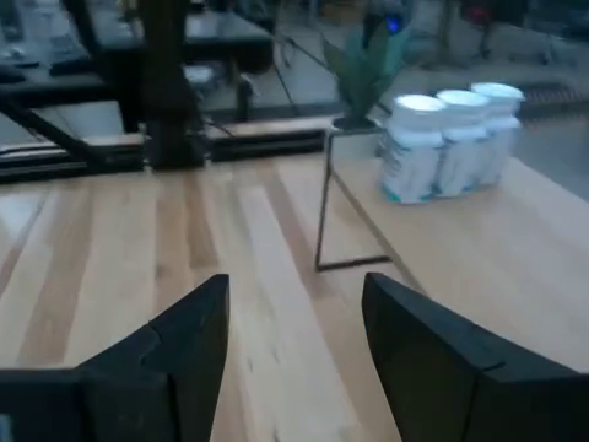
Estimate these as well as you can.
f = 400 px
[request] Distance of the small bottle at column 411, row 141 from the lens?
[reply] 32.2 centimeters.
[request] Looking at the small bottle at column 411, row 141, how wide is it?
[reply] 4.5 centimeters.
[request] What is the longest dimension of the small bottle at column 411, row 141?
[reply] 9.3 centimeters.
